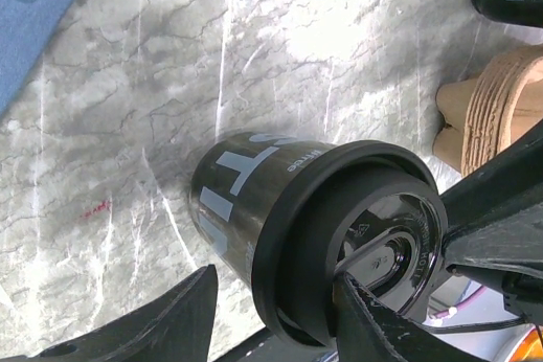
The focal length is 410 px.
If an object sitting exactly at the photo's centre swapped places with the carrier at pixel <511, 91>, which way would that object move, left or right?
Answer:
right
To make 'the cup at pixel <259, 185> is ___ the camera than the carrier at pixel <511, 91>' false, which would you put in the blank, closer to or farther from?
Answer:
farther from
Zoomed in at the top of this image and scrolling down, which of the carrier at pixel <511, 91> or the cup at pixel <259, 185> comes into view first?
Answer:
the carrier
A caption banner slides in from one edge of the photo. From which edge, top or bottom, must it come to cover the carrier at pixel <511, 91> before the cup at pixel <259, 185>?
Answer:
top
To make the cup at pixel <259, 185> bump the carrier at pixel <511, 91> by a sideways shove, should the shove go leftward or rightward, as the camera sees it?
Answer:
rightward
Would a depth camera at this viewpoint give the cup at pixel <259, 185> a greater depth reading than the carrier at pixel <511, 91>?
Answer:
no
